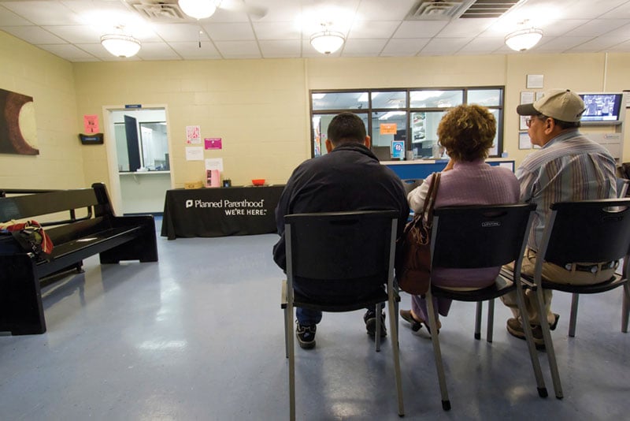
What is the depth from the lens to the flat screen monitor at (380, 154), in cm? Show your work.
Edges: (371, 149), (390, 149)
True span across the line of sight ≈ 35.1 cm
Apparent span = 390 - 371 = 19 px
Focal length ≈ 320 px
Distance = focal length × true span / apparent span = 320 × 35.1 / 19 = 591.2 cm
